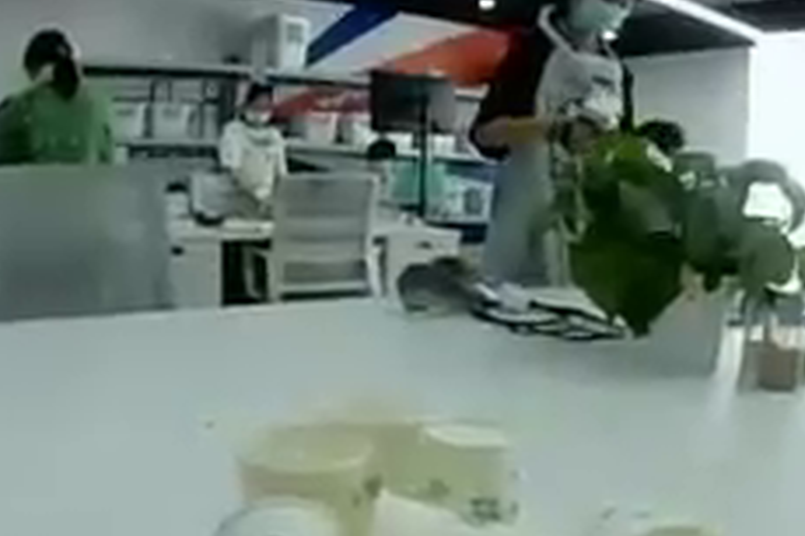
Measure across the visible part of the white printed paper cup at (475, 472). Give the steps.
Real size ≈ 6.3 cm
Edge pixels: (408, 446), (516, 488)
Size in the image = sqrt((516 - 408)^2 + (488 - 446)^2) = 116 px
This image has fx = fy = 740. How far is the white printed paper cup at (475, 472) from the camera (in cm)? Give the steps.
Depth = focal length * real size / size in the image = 740 * 6.3 / 116 = 40.2 cm
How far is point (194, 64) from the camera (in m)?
5.27
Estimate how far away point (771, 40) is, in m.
5.33
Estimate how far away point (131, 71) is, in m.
4.85
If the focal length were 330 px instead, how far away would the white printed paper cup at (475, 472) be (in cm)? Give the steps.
Depth = focal length * real size / size in the image = 330 * 6.3 / 116 = 17.9 cm
